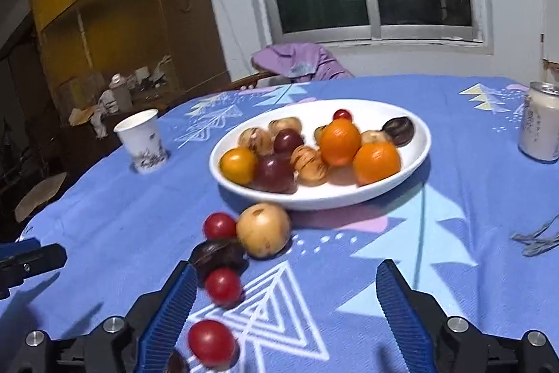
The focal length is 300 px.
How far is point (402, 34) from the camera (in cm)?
127.7
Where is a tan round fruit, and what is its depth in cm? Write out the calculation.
Location: (263, 228)
Edge pixels: (249, 207), (280, 251)
Size in pixels = sqrt((280 - 249)**2 + (251 - 207)**2) = 54 px
Actual size ~ 4.4 cm
Depth = focal length * actual size / size in pixels = 300 * 4.4 / 54 = 24.4 cm
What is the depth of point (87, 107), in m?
1.586
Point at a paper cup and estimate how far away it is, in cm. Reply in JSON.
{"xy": [141, 140], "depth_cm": 40.5}
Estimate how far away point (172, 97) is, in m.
1.191
